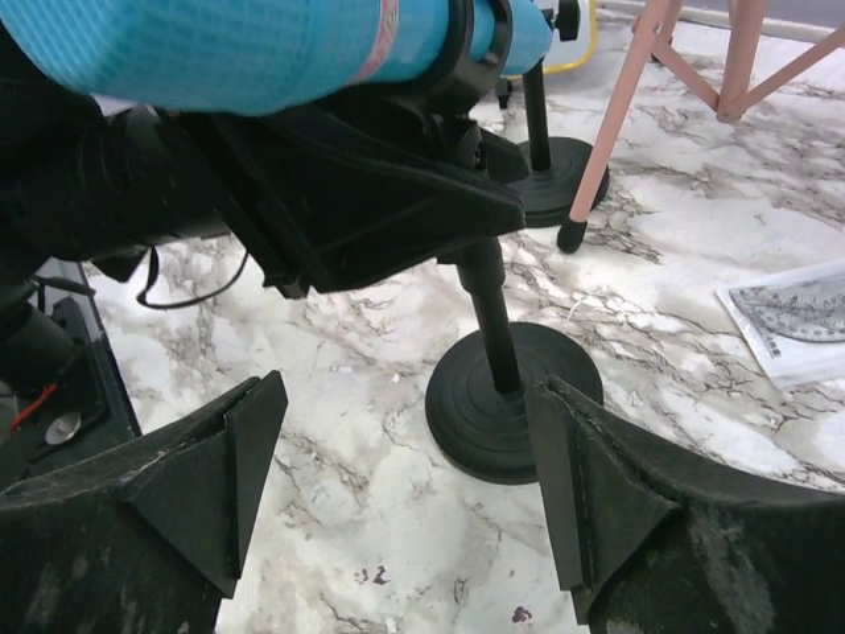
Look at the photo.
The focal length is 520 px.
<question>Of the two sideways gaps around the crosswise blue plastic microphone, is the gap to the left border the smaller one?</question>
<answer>yes</answer>
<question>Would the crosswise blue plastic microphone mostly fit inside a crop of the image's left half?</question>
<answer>yes</answer>
